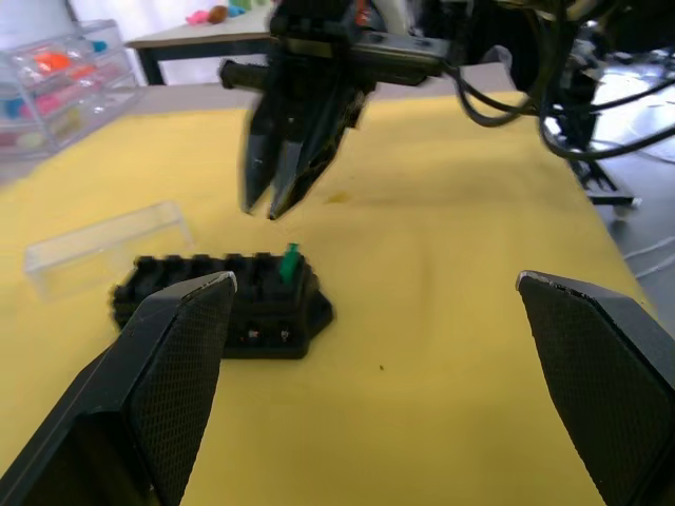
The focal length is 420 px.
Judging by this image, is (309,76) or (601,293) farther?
(309,76)

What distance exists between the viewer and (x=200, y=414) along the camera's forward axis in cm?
7.9

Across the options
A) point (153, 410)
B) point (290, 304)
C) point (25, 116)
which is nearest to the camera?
point (153, 410)

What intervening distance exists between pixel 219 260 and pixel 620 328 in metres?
0.161

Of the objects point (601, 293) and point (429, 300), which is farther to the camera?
point (429, 300)

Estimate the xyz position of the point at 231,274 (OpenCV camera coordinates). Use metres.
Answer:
(-0.026, 0.007, 0.103)

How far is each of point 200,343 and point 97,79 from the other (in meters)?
0.667

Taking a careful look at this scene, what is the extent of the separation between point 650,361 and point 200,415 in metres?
0.077

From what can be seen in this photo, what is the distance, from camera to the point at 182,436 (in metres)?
0.071

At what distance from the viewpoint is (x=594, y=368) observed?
7.2 centimetres

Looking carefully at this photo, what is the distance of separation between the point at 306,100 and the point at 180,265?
98 millimetres

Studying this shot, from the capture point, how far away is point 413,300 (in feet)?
0.661

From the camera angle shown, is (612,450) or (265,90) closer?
(612,450)

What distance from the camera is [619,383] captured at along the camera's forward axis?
0.216 feet

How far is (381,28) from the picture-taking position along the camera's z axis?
0.192 meters

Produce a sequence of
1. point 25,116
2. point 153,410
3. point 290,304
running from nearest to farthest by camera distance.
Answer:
point 153,410, point 290,304, point 25,116

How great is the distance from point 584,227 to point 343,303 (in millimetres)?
151

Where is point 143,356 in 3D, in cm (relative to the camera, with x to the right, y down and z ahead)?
(-3.0, 1.7, 6.3)

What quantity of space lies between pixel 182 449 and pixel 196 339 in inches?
0.75

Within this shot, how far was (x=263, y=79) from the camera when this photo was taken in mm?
202

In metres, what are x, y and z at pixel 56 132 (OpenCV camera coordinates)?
(-0.353, -0.143, 0.514)

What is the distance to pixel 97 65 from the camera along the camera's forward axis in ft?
1.975

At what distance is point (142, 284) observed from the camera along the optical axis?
196mm
